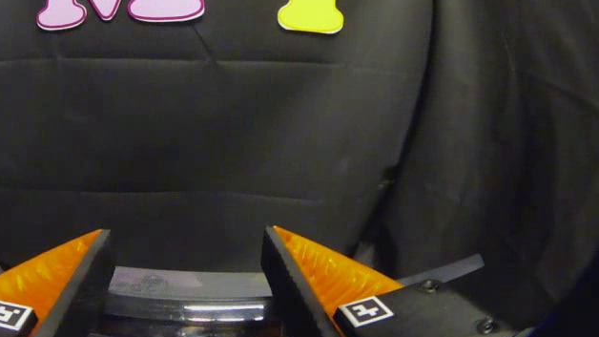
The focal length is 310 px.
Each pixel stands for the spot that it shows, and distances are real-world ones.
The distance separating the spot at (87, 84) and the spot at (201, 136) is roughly 26.9 centimetres.
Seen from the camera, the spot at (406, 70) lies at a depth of 71.9 centimetres.
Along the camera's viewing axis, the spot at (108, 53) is 47.1 centimetres out.
